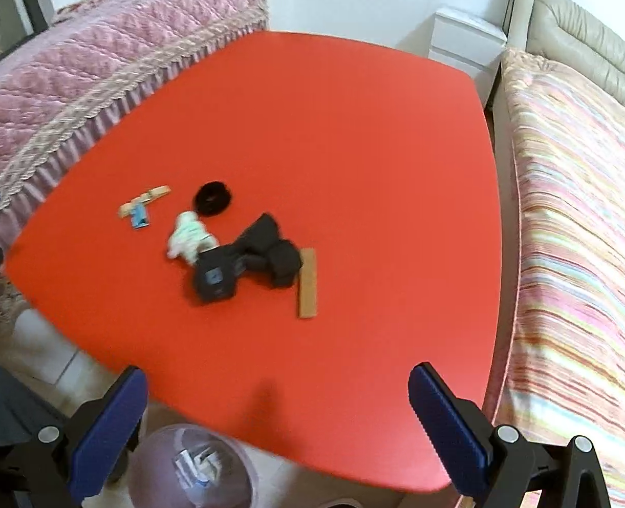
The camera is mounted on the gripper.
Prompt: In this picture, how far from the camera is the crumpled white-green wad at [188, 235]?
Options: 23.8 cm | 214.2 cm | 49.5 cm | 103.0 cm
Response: 23.8 cm

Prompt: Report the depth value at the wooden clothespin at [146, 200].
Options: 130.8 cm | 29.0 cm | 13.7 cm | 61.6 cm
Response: 29.0 cm

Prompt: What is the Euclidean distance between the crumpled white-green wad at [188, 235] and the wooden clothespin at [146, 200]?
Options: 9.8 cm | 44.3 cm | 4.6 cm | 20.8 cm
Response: 9.8 cm

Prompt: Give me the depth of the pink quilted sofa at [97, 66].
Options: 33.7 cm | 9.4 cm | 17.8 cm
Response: 33.7 cm

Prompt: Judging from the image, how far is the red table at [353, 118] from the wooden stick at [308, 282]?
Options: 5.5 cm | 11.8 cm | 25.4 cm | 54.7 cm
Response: 25.4 cm

